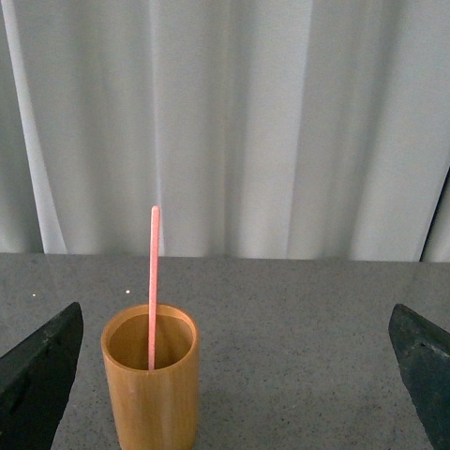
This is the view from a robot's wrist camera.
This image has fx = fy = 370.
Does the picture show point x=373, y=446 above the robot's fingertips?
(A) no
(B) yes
(A) no
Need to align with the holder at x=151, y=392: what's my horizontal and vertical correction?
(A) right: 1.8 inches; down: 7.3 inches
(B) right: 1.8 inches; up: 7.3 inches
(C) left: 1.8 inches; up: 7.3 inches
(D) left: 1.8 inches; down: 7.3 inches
(D) left: 1.8 inches; down: 7.3 inches
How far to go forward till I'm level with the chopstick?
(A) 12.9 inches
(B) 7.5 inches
(B) 7.5 inches
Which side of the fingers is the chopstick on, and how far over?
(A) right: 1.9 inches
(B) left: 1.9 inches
(B) left: 1.9 inches
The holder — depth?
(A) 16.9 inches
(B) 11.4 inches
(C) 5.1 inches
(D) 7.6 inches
(B) 11.4 inches
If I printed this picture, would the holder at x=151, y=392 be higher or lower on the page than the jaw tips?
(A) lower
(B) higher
(A) lower
